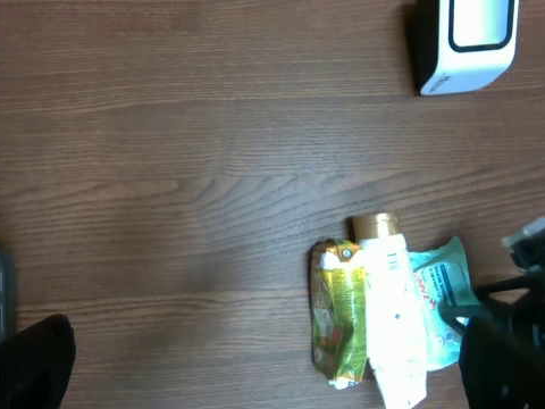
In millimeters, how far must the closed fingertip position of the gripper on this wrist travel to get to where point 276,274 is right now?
314

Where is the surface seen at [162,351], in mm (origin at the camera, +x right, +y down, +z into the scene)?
(-115, 155, 383)

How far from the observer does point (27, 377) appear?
75mm

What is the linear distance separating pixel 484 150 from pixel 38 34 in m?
0.533

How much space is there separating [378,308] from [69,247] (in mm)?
327

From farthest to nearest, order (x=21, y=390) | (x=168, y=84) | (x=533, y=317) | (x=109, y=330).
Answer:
(x=168, y=84)
(x=109, y=330)
(x=533, y=317)
(x=21, y=390)

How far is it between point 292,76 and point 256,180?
129 mm

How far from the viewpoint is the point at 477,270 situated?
0.434 metres

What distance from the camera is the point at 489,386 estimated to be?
0.081 metres

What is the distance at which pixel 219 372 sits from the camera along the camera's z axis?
38.8 centimetres

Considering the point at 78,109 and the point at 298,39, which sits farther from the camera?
the point at 298,39

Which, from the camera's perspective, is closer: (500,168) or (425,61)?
(425,61)

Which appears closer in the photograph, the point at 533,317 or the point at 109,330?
the point at 533,317

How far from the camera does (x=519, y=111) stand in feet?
1.513

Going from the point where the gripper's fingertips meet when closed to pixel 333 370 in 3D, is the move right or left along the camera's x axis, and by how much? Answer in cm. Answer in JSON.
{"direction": "right", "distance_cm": 6.2}

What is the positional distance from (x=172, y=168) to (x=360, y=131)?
0.220 m

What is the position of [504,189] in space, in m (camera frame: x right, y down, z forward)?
(0.279, -0.018, 0.449)

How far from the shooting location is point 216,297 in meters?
0.395

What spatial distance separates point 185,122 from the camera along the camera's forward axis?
409mm

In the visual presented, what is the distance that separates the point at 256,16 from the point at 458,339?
0.428m

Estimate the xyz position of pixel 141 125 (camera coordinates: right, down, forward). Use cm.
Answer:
(-14.5, -8.7, 40.3)

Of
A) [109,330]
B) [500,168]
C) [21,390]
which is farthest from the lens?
[500,168]

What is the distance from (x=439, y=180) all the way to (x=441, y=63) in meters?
0.131

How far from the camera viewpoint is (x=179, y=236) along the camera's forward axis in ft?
1.301

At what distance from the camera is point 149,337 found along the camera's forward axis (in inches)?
15.07

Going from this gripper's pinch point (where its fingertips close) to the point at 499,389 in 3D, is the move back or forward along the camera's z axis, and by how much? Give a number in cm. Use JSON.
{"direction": "back", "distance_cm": 1.7}

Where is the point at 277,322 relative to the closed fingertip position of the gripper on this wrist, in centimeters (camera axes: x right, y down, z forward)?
(0.9, 9.4, 30.6)
